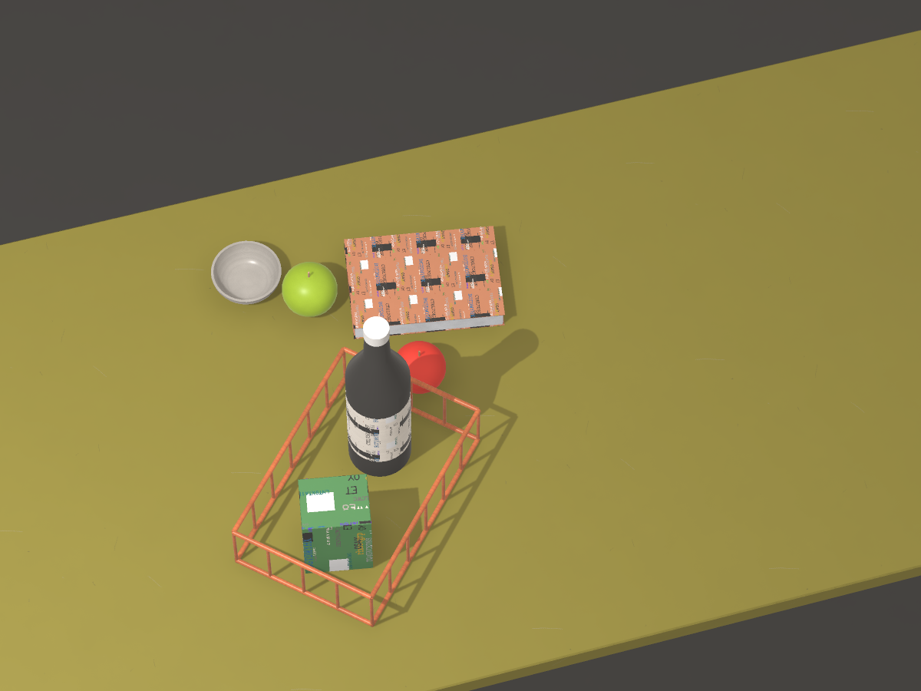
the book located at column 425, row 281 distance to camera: 434 centimeters.
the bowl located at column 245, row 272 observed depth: 437 centimeters.
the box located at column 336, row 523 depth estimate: 408 centimeters.
